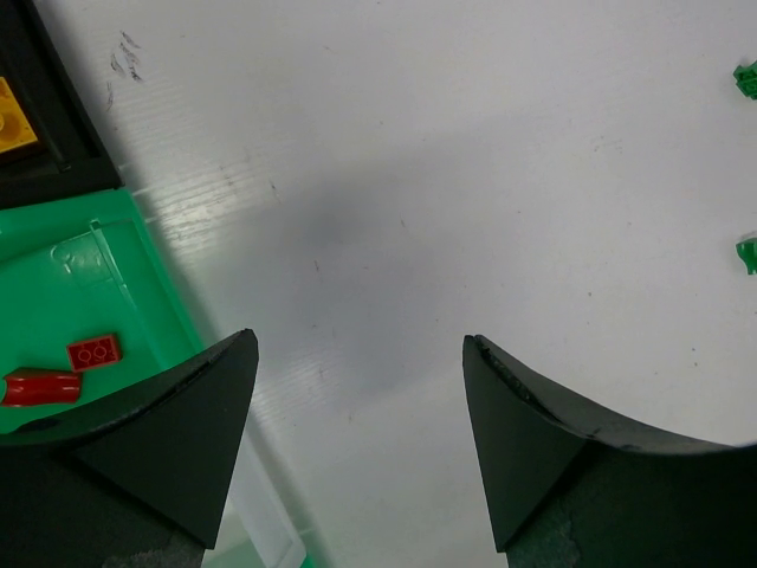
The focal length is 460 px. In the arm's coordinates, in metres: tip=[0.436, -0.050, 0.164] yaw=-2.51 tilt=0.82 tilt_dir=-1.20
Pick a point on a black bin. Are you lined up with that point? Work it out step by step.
Black bin: at (59, 155)
Spot straight below the gripper: (306, 292)
Offset right in the image ~ -0.119 m
Offset up in the image ~ 0.071 m
Image right, in the arm's axes = (cos(yaw), sin(yaw)) = (cos(-2.51), sin(-2.51)) = (-0.807, -0.590)
Image up, in the arm's axes = (-sin(yaw), cos(yaw)) = (0.590, -0.807)
Move = offset right * image right + offset up * image up = -0.119 * (-0.807, -0.590) + 0.071 * (0.590, -0.807) = (0.138, 0.013) m
Goal = tip + move = (0.436, -0.050) + (0.138, 0.013) = (0.574, -0.037) m
Length of the move = sqrt(0.138**2 + 0.013**2) = 0.139 m
Lined up (within 0.02 m)? 0.139 >= 0.02, so no
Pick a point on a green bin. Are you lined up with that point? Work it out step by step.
Green bin: at (71, 262)
Spot straight below the gripper: (306, 292)
Offset right in the image ~ -0.131 m
Offset up in the image ~ 0.020 m
Image right, in the arm's axes = (cos(yaw), sin(yaw)) = (cos(-2.51), sin(-2.51)) = (-0.807, -0.590)
Image up, in the arm's axes = (-sin(yaw), cos(yaw)) = (0.590, -0.807)
Move = offset right * image right + offset up * image up = -0.131 * (-0.807, -0.590) + 0.020 * (0.590, -0.807) = (0.118, 0.061) m
Goal = tip + move = (0.436, -0.050) + (0.118, 0.061) = (0.554, 0.011) m
Length of the move = sqrt(0.118**2 + 0.061**2) = 0.133 m
Lined up (within 0.02 m)? 0.133 >= 0.02, so no
